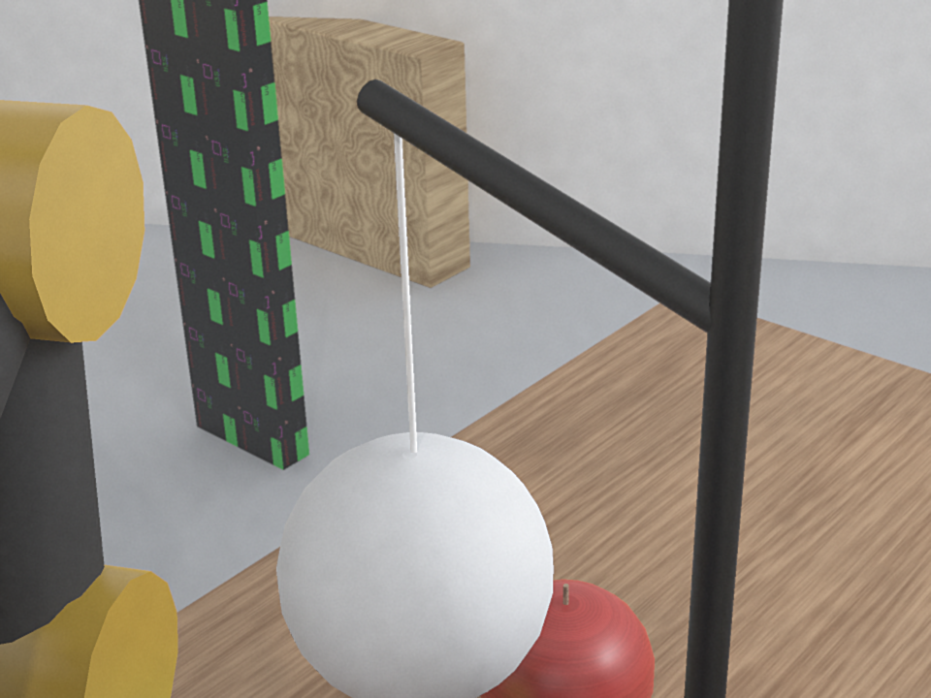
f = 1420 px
From the viewpoint of this photo, the ball @ (x=415, y=570) is 31.1 centimeters away.
In camera coordinates, pixel (x=523, y=336) has a depth of 262.3 centimeters.
A string stretched from the ball @ (x=415, y=570) to pixel (x=41, y=581) would measure 18.1 centimeters.
Relative to the camera, pixel (x=41, y=581) sits at a depth of 44.4 centimeters.
Of pixel (x=503, y=695) and pixel (x=746, y=196), the camera is farther from pixel (x=503, y=695).
